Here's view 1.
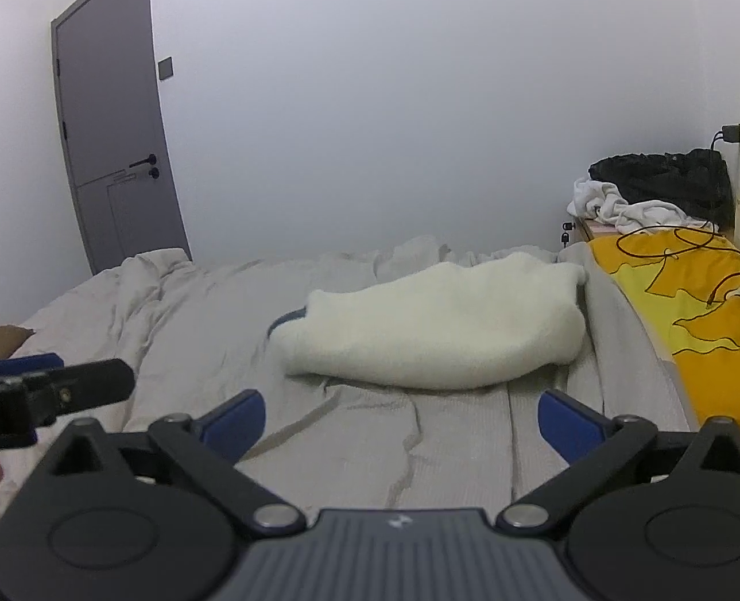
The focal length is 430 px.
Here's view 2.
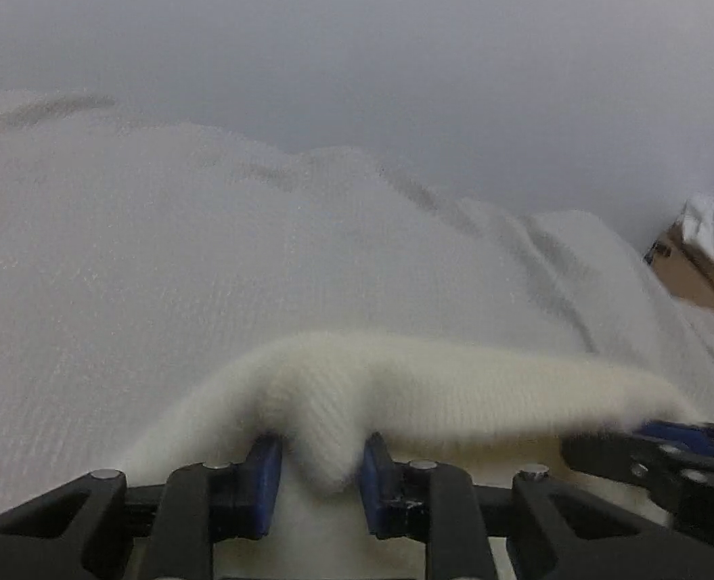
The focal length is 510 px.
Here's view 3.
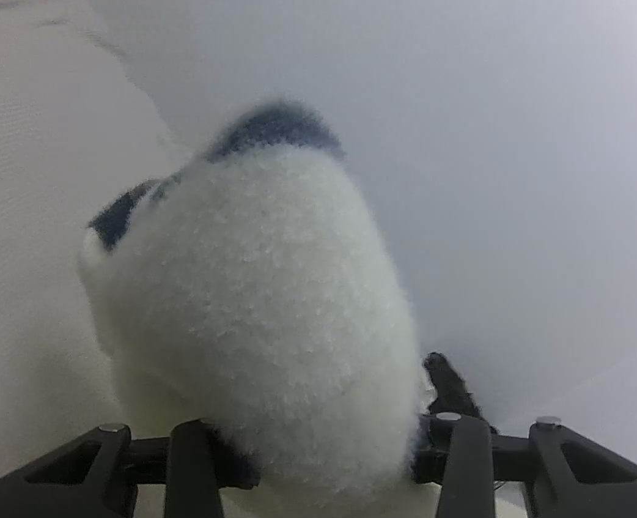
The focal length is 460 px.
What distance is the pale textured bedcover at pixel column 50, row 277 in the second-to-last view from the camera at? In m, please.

About 0.2m.

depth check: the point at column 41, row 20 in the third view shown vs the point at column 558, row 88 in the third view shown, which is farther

Probably the point at column 558, row 88 in the third view shown.

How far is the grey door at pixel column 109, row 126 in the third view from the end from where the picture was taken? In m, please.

1.8m or so.

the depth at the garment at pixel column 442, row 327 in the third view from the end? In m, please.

Close to 0.5m.

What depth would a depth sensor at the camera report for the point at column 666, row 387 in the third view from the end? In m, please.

0.3m or so.

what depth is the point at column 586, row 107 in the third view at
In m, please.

The camera is 1.1m from the point at column 586, row 107 in the third view.

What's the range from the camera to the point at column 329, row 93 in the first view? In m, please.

1.4m or so.

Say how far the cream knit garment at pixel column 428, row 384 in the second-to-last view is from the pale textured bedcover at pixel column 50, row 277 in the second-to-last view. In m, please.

Just about 0.2m.

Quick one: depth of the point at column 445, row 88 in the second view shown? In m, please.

Somewhere near 0.8m.

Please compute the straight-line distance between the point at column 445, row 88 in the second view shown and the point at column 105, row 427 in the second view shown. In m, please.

Roughly 0.8m in a straight line.

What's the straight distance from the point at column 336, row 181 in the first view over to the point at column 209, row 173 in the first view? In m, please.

The distance is about 0.6m.

